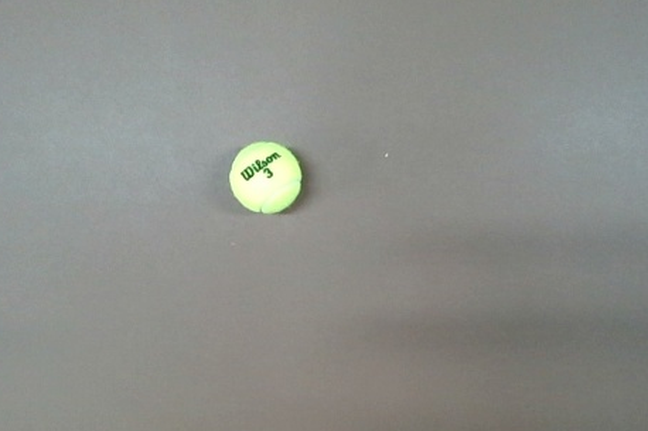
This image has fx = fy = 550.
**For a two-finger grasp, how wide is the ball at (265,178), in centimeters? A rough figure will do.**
roughly 7 cm

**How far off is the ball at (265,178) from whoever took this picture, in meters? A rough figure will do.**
roughly 0.51 m

